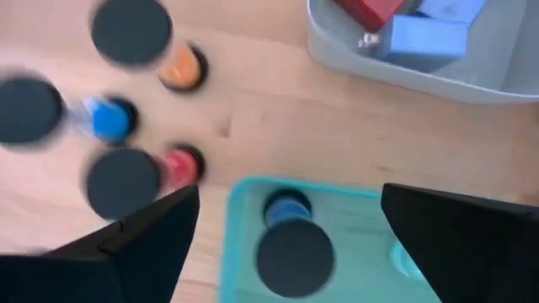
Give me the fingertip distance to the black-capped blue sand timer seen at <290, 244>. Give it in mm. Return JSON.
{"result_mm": 57}
